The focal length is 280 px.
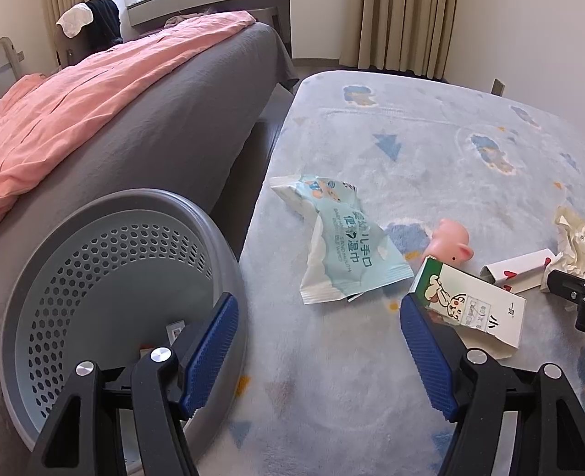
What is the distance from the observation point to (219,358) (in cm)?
9.3

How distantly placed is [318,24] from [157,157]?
1.727 metres

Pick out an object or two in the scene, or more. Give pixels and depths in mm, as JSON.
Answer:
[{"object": "wipes packet", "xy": [345, 246], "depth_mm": 181}, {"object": "small carton", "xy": [473, 305], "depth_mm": 140}, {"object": "grey perforated basket", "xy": [102, 287], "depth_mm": 291}]

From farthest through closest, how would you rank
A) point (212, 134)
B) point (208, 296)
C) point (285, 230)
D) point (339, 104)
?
point (212, 134), point (339, 104), point (208, 296), point (285, 230)

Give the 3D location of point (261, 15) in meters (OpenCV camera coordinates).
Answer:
(-0.267, -1.567, 1.536)

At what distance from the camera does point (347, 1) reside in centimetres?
127.6

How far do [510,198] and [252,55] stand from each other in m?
0.786

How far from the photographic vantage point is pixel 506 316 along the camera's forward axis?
0.131m

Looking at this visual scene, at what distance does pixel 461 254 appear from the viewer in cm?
16.4

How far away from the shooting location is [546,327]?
5.65 inches

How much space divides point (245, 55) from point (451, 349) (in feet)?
2.758

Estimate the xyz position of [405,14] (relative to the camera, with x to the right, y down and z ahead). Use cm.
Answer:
(65.6, -137.7, 122.6)

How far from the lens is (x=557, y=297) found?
0.156m

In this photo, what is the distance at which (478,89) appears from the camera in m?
1.066

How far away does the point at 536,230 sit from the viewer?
203 mm

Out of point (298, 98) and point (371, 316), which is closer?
point (371, 316)

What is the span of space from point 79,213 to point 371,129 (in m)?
0.348

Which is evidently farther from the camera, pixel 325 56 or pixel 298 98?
pixel 325 56
